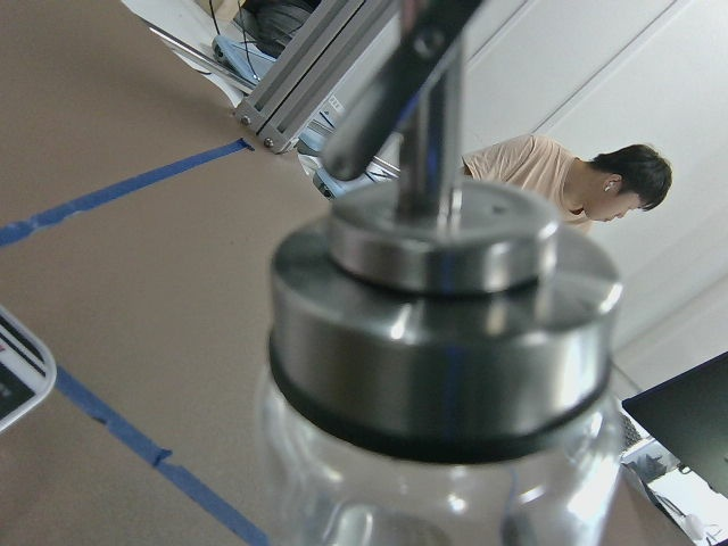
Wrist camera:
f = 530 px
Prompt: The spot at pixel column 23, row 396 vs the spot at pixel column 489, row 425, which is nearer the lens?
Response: the spot at pixel column 23, row 396

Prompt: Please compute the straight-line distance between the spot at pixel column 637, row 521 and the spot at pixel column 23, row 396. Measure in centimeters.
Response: approx. 64.4 cm

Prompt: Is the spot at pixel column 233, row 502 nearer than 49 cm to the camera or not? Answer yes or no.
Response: yes

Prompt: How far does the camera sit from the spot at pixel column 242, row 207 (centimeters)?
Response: approx. 44.8 cm

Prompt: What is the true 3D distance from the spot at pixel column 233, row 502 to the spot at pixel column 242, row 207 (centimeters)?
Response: approx. 26.1 cm

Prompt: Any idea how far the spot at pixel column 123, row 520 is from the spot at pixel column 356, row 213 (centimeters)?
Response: approx. 16.3 cm

